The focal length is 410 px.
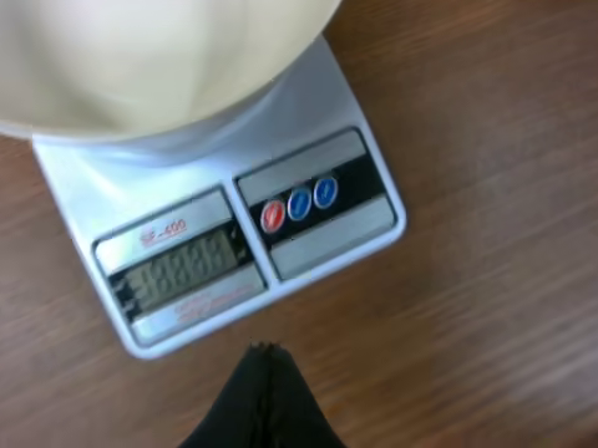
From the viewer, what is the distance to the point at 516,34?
0.804ft

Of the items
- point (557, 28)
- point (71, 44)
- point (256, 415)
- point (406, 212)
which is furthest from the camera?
point (557, 28)

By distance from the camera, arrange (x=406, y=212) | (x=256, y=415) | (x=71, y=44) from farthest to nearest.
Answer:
1. (x=406, y=212)
2. (x=71, y=44)
3. (x=256, y=415)

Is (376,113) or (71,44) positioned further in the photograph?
(376,113)

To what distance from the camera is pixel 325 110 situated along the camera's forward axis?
20.1 cm

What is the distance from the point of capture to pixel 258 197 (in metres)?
0.195

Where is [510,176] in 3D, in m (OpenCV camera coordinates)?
(0.120, -0.027, 0.237)

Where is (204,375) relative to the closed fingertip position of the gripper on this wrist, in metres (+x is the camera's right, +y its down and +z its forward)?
(-0.041, 0.044, 0.110)

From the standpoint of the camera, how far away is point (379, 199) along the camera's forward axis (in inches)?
8.09

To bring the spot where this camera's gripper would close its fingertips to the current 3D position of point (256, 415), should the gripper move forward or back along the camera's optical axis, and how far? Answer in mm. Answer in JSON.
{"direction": "back", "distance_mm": 30}

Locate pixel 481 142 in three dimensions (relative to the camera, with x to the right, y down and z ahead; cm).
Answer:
(10.3, -4.6, 23.6)

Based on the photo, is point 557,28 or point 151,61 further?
point 557,28

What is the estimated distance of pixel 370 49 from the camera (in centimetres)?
23.2

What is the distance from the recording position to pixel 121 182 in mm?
184

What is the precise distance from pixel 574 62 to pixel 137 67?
0.812 ft

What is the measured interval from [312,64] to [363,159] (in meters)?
0.054

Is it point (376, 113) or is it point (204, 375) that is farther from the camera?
point (376, 113)

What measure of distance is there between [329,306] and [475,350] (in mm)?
85

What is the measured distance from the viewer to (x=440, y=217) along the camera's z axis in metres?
0.229

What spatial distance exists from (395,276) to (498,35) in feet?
0.509

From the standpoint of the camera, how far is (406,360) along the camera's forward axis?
0.724ft

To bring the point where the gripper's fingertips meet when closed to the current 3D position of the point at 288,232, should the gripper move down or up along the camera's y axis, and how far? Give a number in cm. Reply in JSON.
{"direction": "up", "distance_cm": 3.0}

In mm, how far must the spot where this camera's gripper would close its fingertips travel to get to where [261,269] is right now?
102

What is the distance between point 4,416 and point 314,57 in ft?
0.777

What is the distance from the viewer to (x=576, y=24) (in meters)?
0.251

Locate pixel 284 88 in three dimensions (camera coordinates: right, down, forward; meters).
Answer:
(-0.007, -0.066, 0.197)

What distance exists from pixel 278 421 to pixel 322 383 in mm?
163
